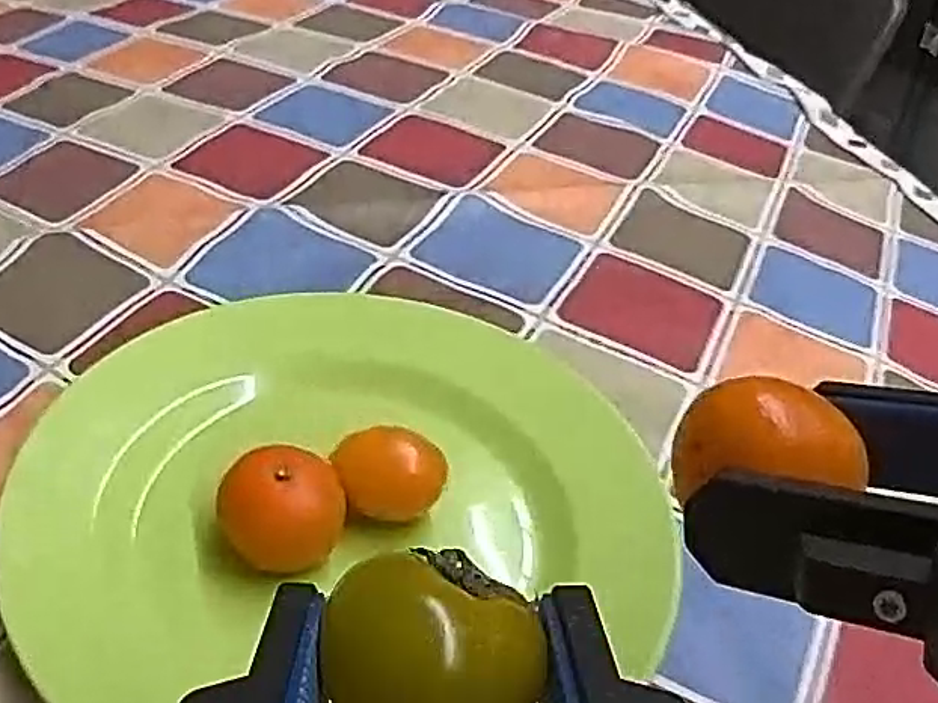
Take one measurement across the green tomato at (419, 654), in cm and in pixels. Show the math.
Physical size ≈ 2.7 cm
Edge pixels: (320, 654), (545, 654)
Size in pixels = 545 − 320 = 225 px
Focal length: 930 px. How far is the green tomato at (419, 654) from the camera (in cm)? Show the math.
Distance = focal length × physical size / size in pixels = 930 × 2.7 / 225 = 11.2 cm
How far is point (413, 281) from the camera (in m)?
0.418
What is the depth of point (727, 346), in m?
0.407
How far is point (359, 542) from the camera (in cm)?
29.6
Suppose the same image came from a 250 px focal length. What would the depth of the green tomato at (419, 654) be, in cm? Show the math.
Distance = focal length × physical size / size in pixels = 250 × 2.7 / 225 = 3.0 cm
